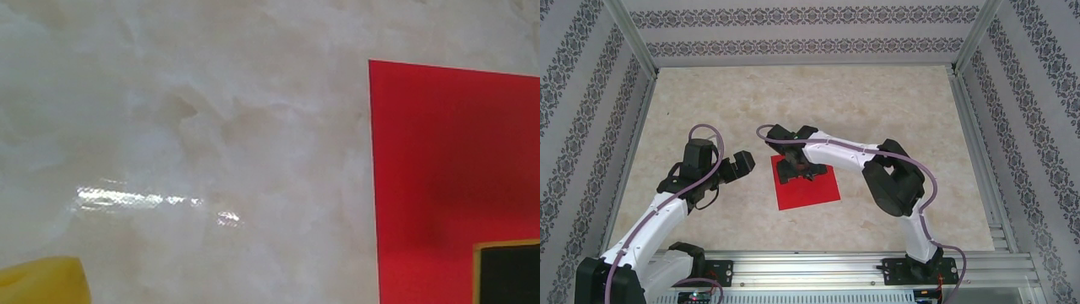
how far is the sheet at <473, 166> off the gripper centerline, left or right in mm? Count left as positive. -> -84
How far forward must the end effector still travel before its fingertips come level with the sheet at <473, 166> in mm? -> 157
